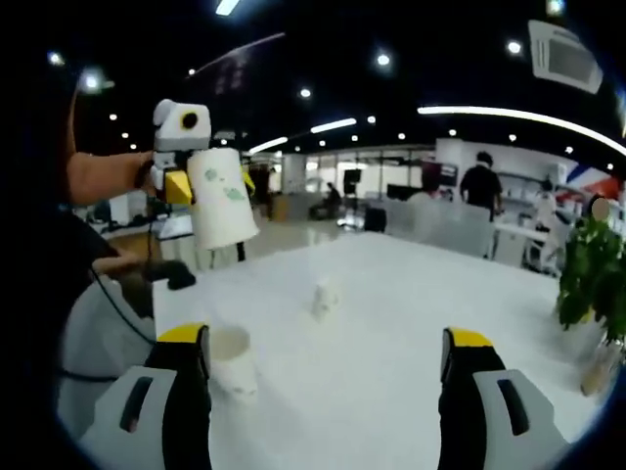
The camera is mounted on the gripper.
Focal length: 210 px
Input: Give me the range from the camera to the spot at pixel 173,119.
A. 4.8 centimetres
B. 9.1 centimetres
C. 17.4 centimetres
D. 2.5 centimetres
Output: C.
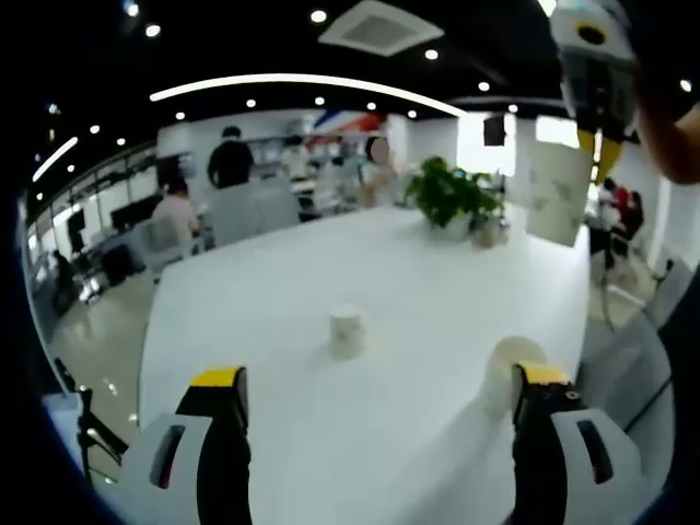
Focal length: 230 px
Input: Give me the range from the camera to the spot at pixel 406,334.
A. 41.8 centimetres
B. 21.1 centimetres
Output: A.
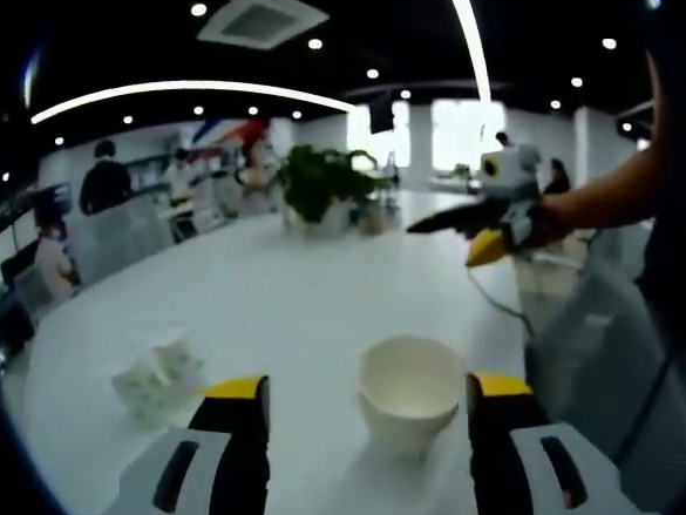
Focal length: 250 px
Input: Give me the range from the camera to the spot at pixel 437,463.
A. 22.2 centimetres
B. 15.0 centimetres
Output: B.
